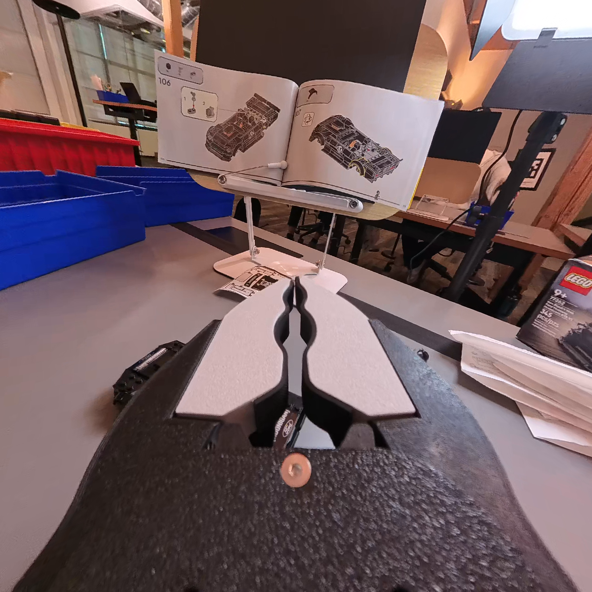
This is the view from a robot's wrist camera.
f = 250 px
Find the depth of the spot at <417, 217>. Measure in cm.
140.7cm or so.
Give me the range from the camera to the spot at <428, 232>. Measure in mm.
I'd say 1490mm.
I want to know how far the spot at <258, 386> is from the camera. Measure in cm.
I'd say 7.1cm.
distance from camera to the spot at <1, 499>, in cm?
Maybe 15.4cm.
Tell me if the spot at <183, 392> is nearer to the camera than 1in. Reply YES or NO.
NO
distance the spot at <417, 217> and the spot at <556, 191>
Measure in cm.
Approximately 130.3cm.
